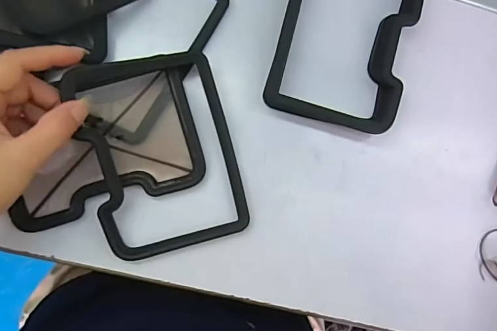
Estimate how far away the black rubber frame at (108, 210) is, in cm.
29.9
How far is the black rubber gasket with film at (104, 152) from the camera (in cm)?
30.8
